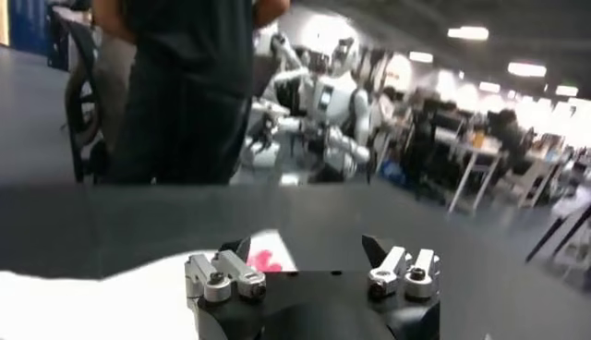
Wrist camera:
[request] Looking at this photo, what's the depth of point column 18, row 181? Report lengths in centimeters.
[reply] 175.3 cm
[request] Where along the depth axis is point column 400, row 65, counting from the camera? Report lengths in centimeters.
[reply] 436.6 cm
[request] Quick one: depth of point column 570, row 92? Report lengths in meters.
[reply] 3.802 m
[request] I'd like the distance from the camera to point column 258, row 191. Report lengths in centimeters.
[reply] 54.3 cm
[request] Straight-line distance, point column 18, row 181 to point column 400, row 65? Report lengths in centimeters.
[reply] 437.6 cm
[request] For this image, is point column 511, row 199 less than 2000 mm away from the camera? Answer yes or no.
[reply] No
